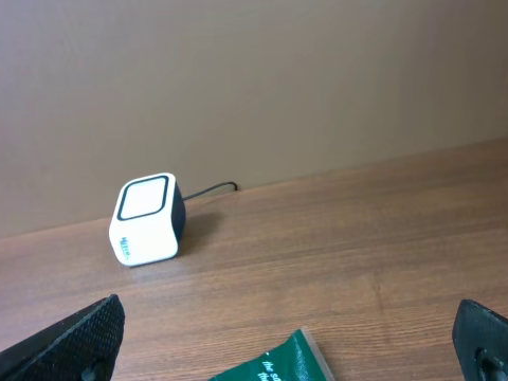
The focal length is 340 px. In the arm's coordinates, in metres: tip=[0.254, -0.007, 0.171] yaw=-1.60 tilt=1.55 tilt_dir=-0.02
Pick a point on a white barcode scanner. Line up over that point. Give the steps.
White barcode scanner: pixel (149, 213)
Spot straight below the gripper: below the picture
Error right in the picture ~ -0.223 m
Error up in the picture ~ 0.339 m
Picture right, in the arm's axes = (cos(yaw), sin(yaw)) = (cos(-1.60), sin(-1.60)) = (-0.029, -1.000)
Picture up, in the arm's axes = (-sin(yaw), cos(yaw)) = (1.000, -0.029)
Move = error right * picture right + error up * picture up = -0.223 * (-0.029, -1.000) + 0.339 * (1.000, -0.029) = (0.345, 0.213) m
New position = tip + move = (0.254, -0.007) + (0.345, 0.213) = (0.599, 0.206) m
Distance to move = sqrt(0.345**2 + 0.213**2) = 0.405 m
Already lined up (within 0.02 m)? 0.405 >= 0.02, so no
